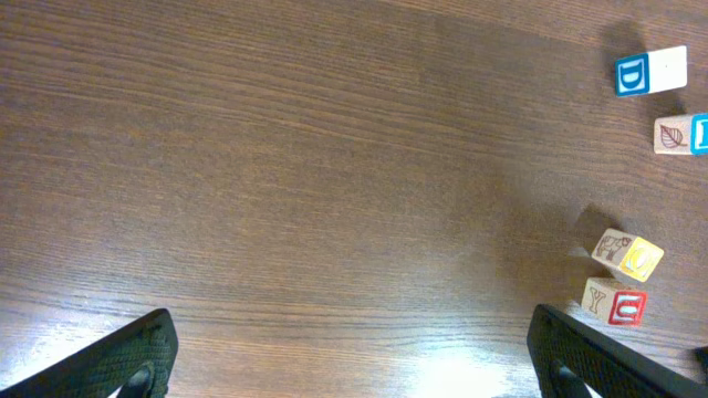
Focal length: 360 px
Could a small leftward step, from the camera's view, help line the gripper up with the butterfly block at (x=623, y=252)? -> no
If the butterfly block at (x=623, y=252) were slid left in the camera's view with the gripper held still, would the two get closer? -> yes
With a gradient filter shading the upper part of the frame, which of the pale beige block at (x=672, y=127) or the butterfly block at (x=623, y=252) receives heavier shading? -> the pale beige block
